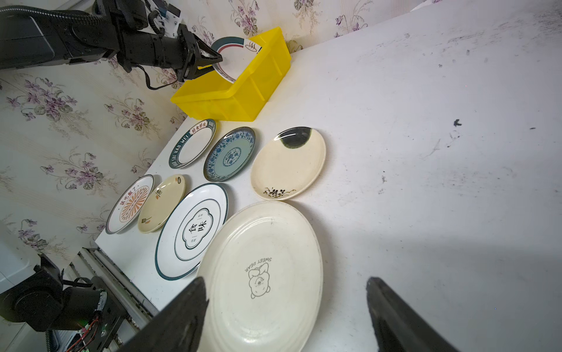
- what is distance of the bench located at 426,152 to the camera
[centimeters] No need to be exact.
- approximately 26 centimetres
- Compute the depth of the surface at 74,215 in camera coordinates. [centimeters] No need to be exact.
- approximately 59 centimetres
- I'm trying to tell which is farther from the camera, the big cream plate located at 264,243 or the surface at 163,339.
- the big cream plate located at 264,243
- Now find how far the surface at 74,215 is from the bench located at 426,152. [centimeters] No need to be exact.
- approximately 90 centimetres
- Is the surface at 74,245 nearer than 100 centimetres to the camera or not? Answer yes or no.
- yes
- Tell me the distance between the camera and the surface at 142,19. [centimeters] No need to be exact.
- approximately 37 centimetres
